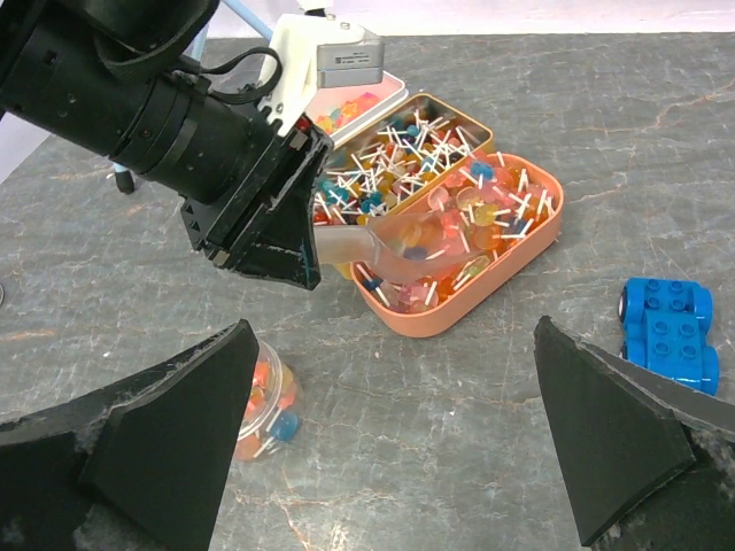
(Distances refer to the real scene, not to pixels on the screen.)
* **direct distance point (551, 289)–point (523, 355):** 2.5 inches
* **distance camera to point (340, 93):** 23.4 inches
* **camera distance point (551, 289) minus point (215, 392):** 11.1 inches
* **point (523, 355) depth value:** 14.8 inches
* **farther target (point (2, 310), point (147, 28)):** point (2, 310)
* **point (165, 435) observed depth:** 3.7 inches
